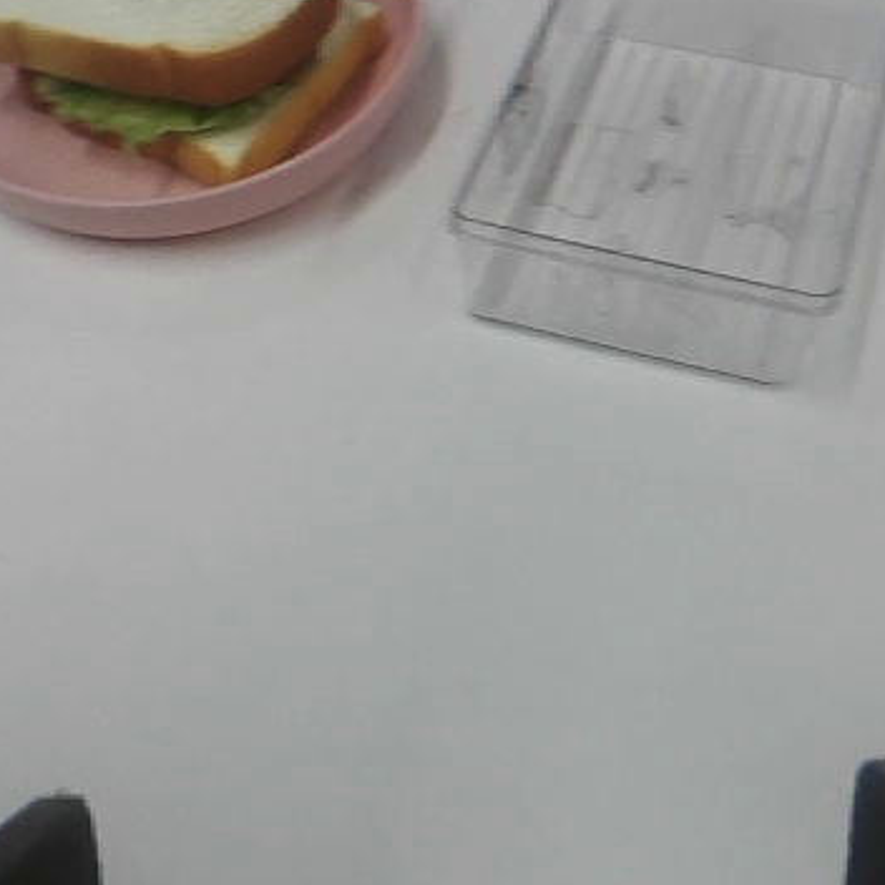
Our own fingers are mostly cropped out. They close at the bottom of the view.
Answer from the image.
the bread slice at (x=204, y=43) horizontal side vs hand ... Left
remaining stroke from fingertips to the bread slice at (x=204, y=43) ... 384 mm
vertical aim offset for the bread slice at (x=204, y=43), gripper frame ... 77 mm up
